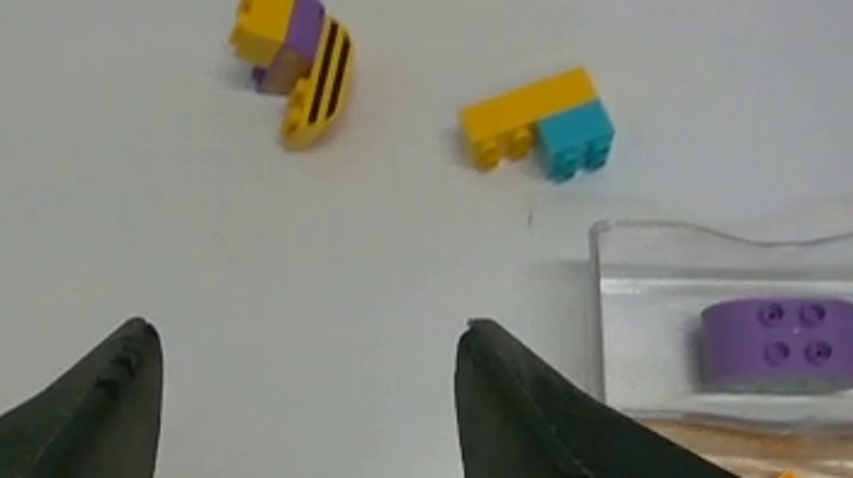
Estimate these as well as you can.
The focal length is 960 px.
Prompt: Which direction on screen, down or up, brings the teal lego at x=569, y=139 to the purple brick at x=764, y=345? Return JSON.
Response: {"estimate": "down"}

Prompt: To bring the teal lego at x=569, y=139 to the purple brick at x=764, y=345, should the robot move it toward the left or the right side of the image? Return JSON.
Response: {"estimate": "right"}

